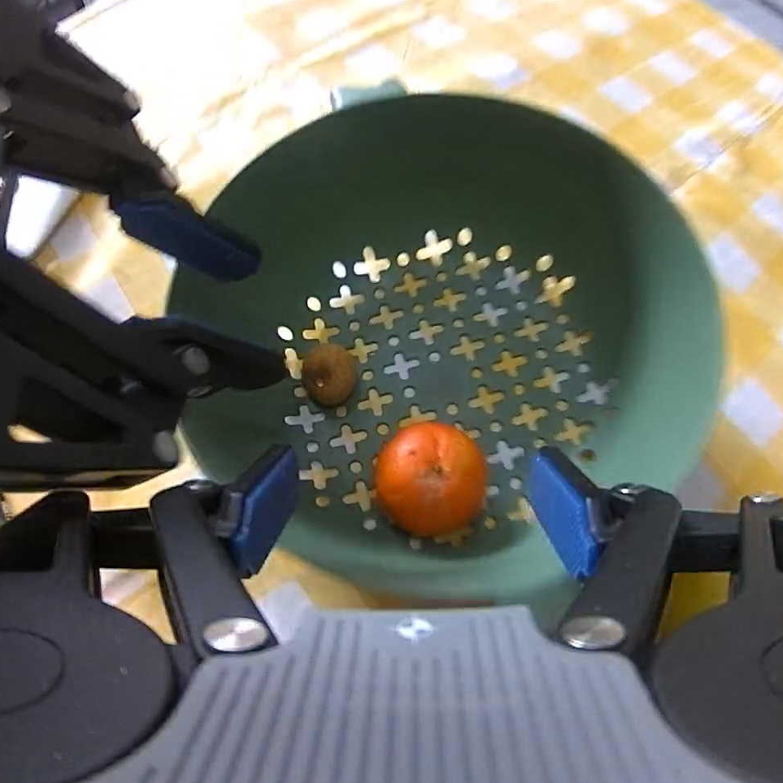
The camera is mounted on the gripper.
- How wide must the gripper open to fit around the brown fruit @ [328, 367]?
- 2.3 cm wide.
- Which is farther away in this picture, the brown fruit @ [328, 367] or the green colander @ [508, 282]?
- The green colander, by depth.
